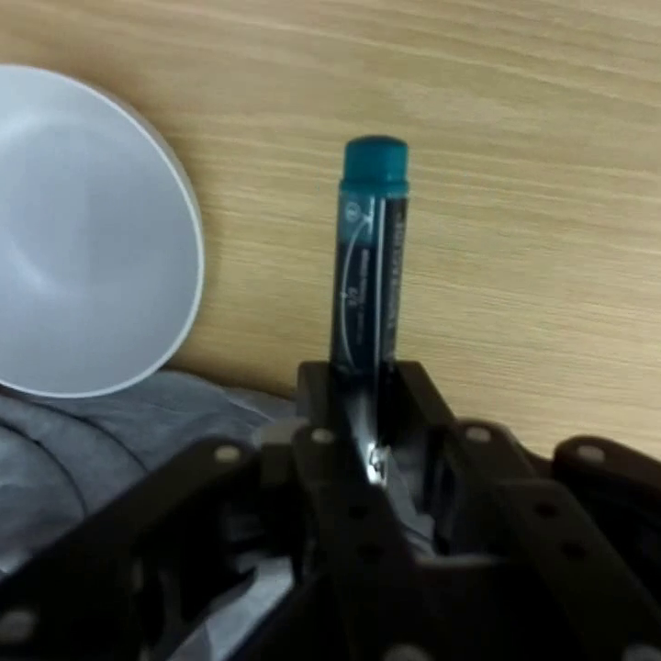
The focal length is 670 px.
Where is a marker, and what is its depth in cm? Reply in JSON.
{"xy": [372, 191], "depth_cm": 14.5}
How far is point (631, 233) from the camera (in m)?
0.350
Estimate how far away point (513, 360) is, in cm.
39.3
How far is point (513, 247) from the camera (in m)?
0.363
